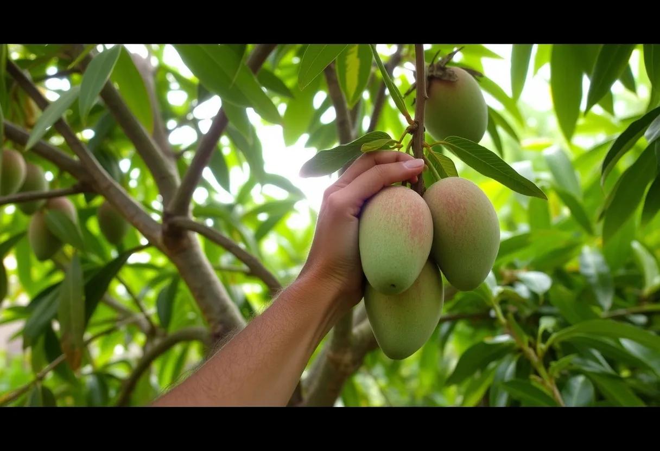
> Check the length of the unripe mango @ (x=463, y=231). [cm] Roughly is fine. Digits only.
11
> Check the length of the cluster of mangoes @ (x=428, y=232). [cm] Roughly is fine. Digits only.
28
> Check the length of the green leaf @ (x=72, y=314). [cm] Roughly is fine. Digits only.
17
> Given the cluster of mangoes @ (x=428, y=232) and the green leaf @ (x=72, y=314), return the one closer to the camera.
cluster of mangoes
> the unripe mango @ (x=463, y=231) broader than 4 centimeters
Reply YES or NO.
YES
